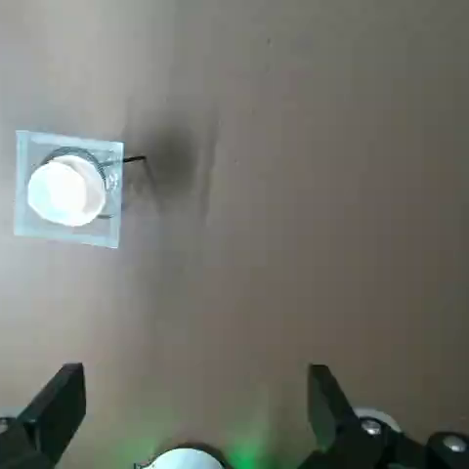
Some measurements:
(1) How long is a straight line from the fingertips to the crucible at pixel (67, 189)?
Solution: approximately 349 millimetres
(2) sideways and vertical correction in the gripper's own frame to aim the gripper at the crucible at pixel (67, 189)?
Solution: 170 millimetres left / 76 millimetres up
